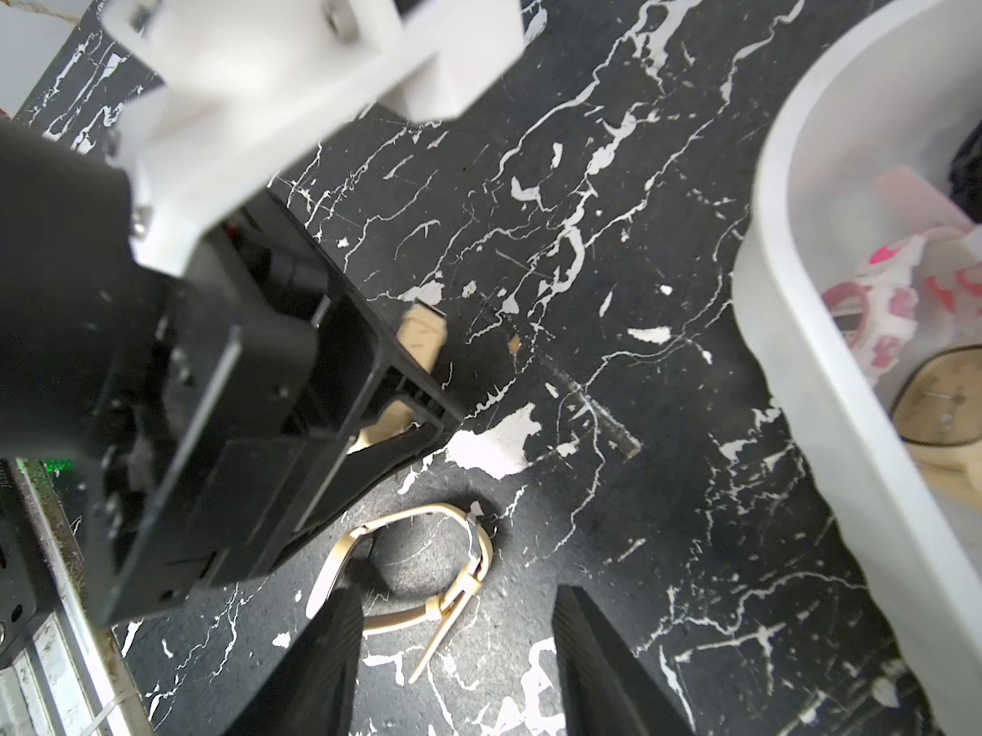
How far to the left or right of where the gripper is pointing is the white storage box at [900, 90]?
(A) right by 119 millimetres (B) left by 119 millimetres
A

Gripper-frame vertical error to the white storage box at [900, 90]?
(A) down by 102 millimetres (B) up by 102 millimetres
B

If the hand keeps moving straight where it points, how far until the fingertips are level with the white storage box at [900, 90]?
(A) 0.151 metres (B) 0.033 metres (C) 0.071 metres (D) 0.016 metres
C

